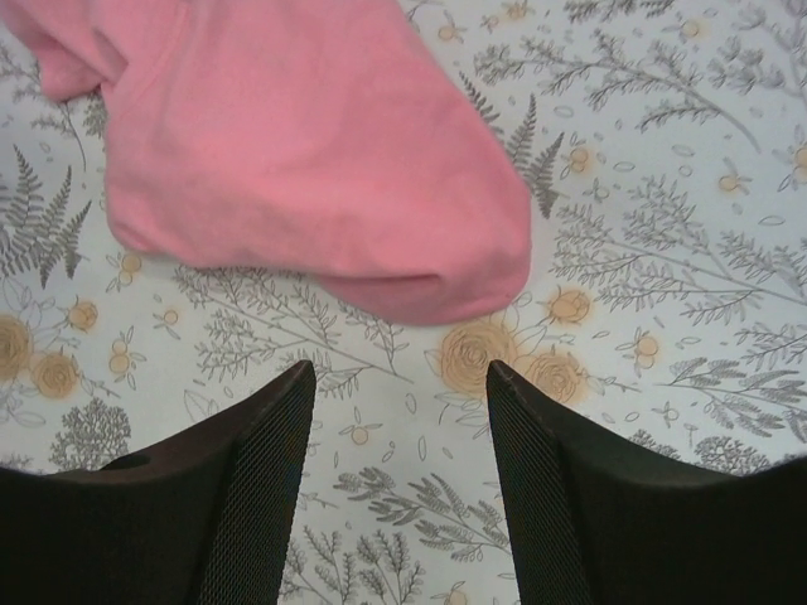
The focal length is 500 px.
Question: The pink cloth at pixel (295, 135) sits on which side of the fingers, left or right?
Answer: left

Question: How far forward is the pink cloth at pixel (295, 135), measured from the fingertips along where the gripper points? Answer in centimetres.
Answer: 13.4

